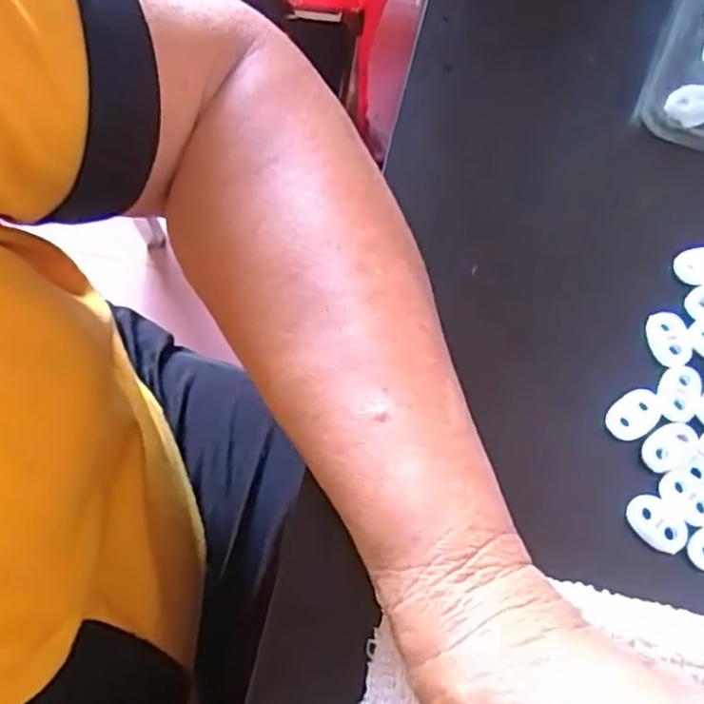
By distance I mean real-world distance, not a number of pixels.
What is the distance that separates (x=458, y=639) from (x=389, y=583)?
0.028 metres

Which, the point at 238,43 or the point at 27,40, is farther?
the point at 238,43

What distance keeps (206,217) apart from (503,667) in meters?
0.183

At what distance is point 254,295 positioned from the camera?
24.9cm

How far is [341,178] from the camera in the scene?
255 mm

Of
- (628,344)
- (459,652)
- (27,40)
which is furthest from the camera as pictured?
(628,344)

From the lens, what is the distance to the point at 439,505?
20.1 cm

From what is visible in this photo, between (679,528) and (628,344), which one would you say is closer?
(679,528)

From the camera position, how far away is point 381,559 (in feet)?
0.678

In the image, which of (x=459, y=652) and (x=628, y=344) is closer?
(x=459, y=652)

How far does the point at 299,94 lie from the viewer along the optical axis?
26.7cm

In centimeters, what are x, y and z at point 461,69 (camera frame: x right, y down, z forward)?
(5.5, -14.0, 36.1)

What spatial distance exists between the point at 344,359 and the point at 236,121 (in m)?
0.097

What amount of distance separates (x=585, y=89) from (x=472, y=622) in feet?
0.926

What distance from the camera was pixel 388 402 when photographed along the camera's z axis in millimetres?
217

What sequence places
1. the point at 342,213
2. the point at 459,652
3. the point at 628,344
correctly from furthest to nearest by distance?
the point at 628,344 > the point at 342,213 > the point at 459,652

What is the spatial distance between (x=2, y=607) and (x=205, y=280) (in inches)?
5.15

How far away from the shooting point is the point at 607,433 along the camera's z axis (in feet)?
0.930

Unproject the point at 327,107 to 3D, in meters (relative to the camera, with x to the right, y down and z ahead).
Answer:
(-0.009, -0.094, 0.278)

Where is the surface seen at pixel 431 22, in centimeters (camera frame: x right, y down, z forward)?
(3.9, -16.2, 35.7)

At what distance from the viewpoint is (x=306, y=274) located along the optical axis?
0.237m

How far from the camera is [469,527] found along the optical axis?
7.83 inches

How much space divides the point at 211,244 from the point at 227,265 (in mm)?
14
